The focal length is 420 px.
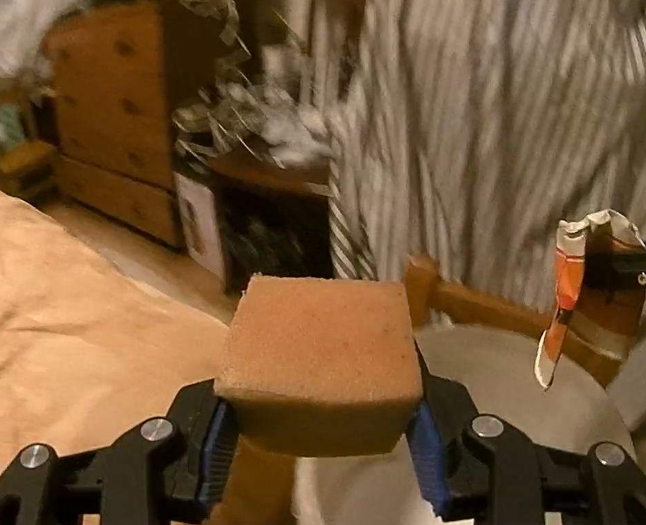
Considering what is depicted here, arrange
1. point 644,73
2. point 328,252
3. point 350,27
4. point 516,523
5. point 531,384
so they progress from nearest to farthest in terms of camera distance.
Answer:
point 516,523
point 531,384
point 644,73
point 328,252
point 350,27

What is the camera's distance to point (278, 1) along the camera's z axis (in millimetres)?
1137

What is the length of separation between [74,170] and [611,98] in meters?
1.791

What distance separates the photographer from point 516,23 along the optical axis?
54.7cm

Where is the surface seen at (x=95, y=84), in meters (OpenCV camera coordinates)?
(-0.777, -0.597, 1.184)

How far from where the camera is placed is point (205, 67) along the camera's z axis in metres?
1.072

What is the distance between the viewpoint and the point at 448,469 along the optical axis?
67 mm

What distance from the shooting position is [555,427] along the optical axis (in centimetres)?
32.4

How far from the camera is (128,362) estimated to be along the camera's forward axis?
1.079 feet

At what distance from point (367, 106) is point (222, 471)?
75.0cm

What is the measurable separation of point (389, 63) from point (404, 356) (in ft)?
2.196

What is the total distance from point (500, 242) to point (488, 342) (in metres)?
0.393

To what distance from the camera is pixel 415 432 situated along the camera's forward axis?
0.086 m

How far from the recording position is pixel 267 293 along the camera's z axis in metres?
0.106

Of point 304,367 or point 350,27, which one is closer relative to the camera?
point 304,367

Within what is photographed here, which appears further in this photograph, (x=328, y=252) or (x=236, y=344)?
(x=328, y=252)

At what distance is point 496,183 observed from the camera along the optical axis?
65.5 centimetres

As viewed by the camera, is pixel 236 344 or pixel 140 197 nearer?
pixel 236 344

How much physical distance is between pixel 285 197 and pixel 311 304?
2.693 ft

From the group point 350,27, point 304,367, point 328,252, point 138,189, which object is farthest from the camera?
point 138,189

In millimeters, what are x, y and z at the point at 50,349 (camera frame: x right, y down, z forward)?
(-256, 84, 329)

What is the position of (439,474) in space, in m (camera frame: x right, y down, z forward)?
(0.021, 0.039, 0.067)

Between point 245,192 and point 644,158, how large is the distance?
2.868ft
